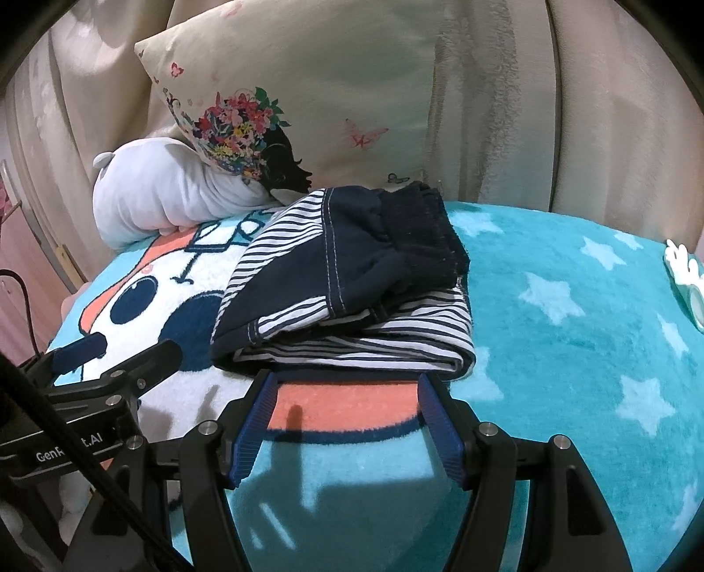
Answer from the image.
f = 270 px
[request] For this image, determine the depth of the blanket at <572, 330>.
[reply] I'd estimate 0.143 meters.
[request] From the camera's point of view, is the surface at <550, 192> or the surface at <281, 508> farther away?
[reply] My answer is the surface at <550, 192>.
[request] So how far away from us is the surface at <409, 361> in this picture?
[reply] Around 0.146 meters.
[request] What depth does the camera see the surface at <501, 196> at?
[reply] Somewhere near 0.275 meters.
